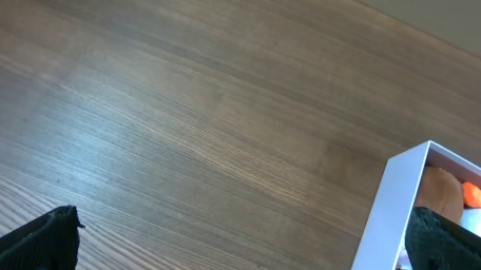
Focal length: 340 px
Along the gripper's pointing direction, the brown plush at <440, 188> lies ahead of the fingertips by 240 millimetres.
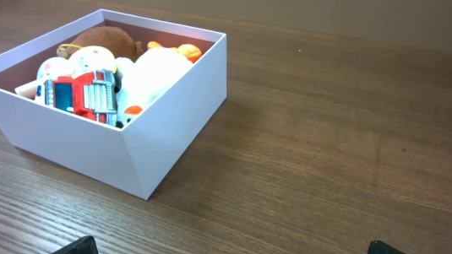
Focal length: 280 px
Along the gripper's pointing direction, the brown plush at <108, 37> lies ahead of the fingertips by 285 millimetres.
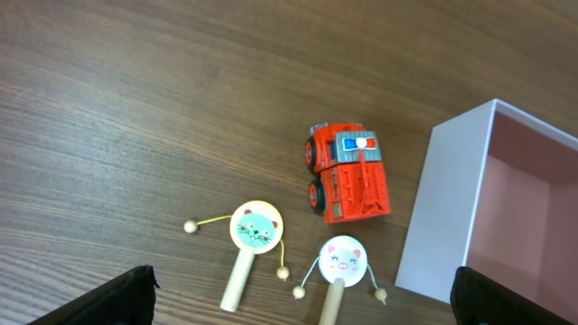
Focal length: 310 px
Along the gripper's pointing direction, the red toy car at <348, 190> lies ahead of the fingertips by 159 millimetres.
